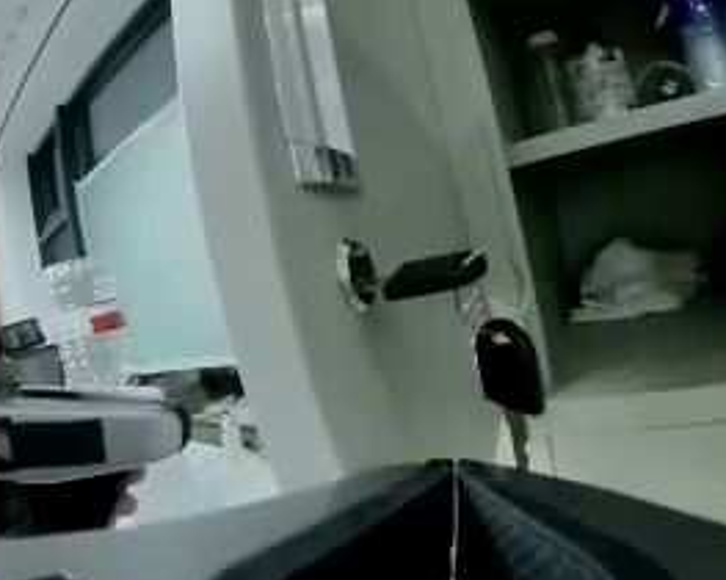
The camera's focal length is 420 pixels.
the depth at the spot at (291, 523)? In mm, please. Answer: Looks like 78 mm.
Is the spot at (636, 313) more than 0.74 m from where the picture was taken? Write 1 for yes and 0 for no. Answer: 0
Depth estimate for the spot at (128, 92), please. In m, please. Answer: Roughly 2.286 m from the viewpoint.
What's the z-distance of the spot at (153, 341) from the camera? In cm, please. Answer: Around 244.3 cm.
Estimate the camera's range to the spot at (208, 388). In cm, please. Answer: Depth: 250.2 cm.
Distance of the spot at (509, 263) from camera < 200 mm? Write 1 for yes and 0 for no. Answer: 0
